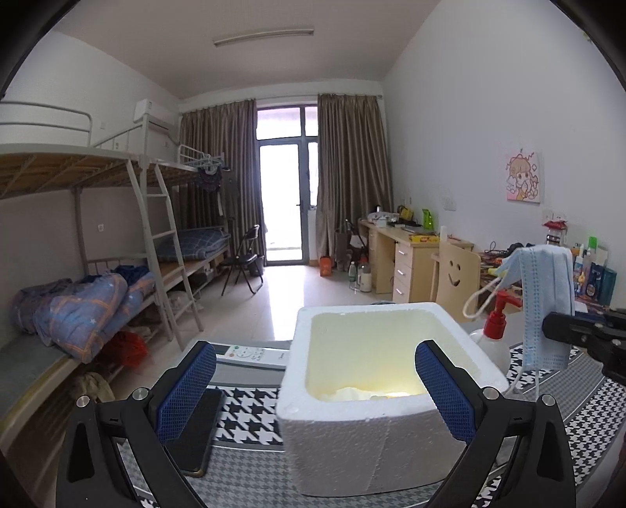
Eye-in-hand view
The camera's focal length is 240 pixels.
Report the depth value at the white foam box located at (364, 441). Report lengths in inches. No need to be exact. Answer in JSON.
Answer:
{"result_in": 5}
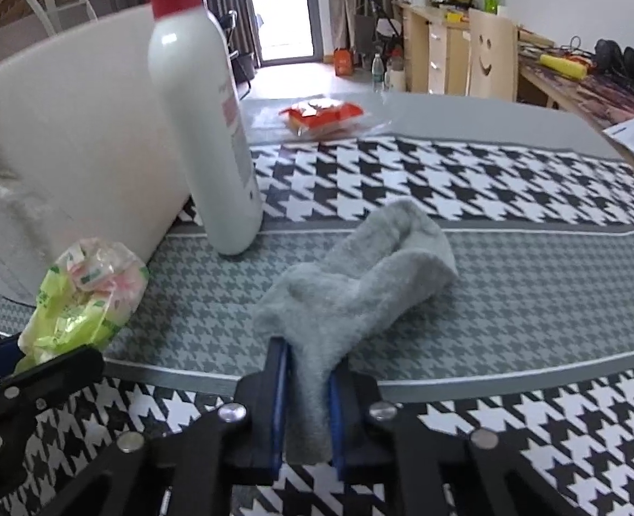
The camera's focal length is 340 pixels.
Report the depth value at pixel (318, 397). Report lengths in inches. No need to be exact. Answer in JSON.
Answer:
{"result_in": 4}
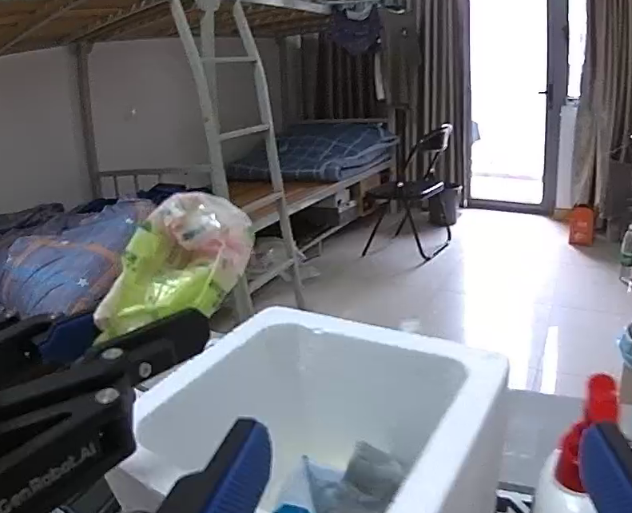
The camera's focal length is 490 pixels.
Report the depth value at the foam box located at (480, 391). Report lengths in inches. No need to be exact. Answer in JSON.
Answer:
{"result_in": 9}
